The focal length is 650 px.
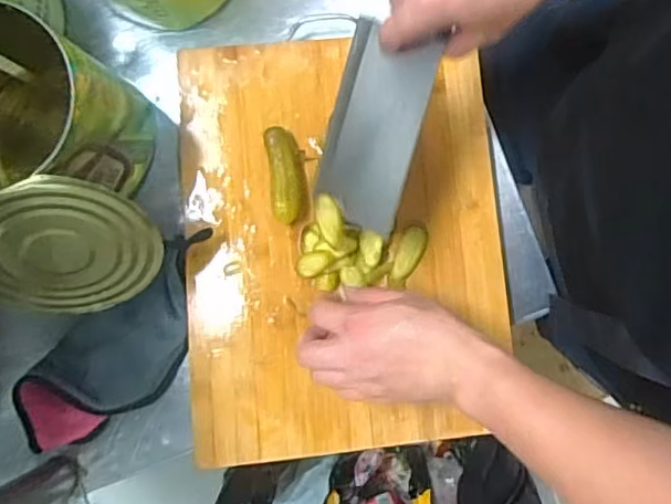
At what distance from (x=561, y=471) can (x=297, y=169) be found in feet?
1.15

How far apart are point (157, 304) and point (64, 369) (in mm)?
105

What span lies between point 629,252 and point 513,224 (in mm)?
257

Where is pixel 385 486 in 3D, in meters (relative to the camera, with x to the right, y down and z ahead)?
(0.078, 0.339, 0.992)

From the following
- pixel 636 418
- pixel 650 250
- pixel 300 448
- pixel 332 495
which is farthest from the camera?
pixel 332 495

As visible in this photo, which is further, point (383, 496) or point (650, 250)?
point (383, 496)

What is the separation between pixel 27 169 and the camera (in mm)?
660

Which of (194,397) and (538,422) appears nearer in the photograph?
(538,422)

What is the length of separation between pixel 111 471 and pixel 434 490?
1.518ft

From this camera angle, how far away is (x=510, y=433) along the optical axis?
462mm

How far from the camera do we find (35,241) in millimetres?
542

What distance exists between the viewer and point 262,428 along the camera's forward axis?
0.64 m

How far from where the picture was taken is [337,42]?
63.7cm

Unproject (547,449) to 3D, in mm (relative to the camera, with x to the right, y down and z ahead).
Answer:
(144, 132, 436)

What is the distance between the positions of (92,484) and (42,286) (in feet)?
0.69

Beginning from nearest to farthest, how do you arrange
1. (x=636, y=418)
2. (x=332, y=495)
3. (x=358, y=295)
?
(x=636, y=418) → (x=358, y=295) → (x=332, y=495)

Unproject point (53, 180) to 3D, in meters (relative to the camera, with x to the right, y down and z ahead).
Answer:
(-0.198, -0.054, 0.501)

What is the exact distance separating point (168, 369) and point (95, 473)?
124 mm

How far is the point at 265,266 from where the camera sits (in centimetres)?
63.8

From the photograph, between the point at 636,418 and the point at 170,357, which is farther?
the point at 170,357

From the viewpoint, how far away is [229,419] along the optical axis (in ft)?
2.09

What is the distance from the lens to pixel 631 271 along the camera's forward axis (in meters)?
0.39

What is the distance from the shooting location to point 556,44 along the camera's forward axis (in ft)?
1.85
